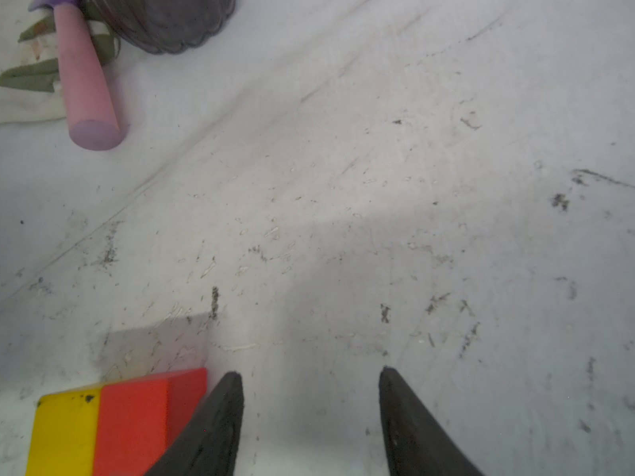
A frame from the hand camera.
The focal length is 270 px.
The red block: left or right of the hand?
Left, no doubt.

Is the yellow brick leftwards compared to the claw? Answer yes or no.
yes

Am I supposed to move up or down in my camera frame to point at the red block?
Down.

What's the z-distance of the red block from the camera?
About 0.099 m from the camera.

